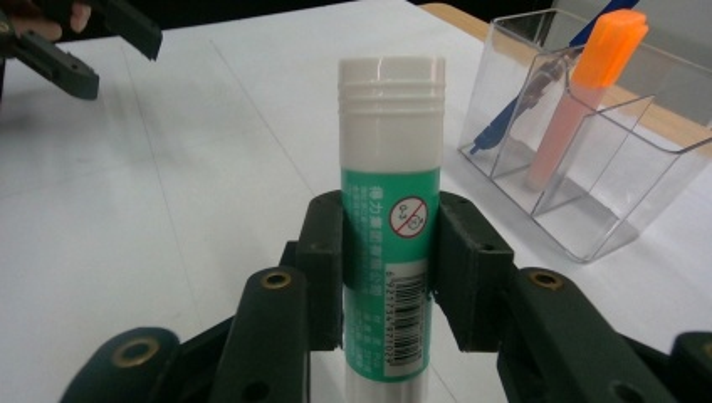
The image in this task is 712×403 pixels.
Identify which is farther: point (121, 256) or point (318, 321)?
point (121, 256)

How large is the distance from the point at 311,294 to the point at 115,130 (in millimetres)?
308

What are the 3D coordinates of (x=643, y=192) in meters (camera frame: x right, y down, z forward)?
(0.143, -0.004, 0.180)

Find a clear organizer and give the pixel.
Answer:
(638, 178)

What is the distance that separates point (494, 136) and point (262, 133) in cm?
18.2

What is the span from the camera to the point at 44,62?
0.204 meters

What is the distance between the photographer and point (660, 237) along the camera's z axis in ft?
0.775

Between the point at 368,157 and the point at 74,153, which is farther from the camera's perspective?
the point at 74,153

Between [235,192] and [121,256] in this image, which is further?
[235,192]

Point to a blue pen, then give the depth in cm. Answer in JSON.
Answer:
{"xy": [511, 113], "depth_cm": 23.1}

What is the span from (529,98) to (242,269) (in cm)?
19.6

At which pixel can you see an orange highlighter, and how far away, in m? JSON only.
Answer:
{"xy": [590, 93], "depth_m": 0.213}

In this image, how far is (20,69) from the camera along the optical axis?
35.8cm

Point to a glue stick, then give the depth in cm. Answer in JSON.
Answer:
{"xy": [390, 126], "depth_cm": 8.3}

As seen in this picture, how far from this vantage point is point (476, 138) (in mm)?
270

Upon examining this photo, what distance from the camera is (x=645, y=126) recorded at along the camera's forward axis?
0.216 meters

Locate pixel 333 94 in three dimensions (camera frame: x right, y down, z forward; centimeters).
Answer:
(-2.1, -10.2, 35.1)

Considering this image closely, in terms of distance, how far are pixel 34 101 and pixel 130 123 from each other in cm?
9.7

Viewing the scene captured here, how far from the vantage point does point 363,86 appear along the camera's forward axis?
82mm

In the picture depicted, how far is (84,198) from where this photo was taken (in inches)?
9.70

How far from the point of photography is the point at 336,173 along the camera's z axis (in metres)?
0.273
